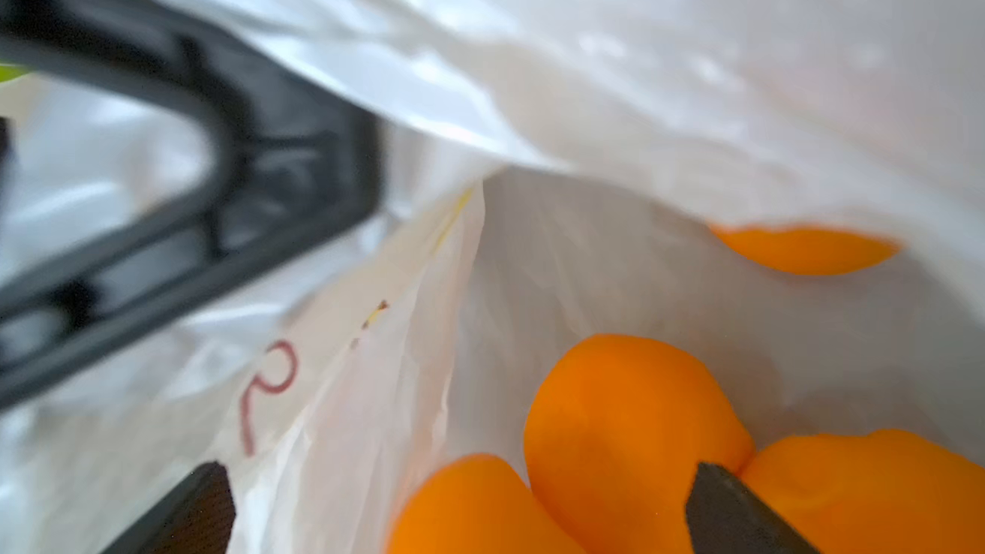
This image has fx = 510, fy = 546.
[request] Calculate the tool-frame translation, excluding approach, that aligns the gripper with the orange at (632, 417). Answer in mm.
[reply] 55 to the right, 39 down
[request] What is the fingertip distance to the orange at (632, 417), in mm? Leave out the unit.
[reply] 85
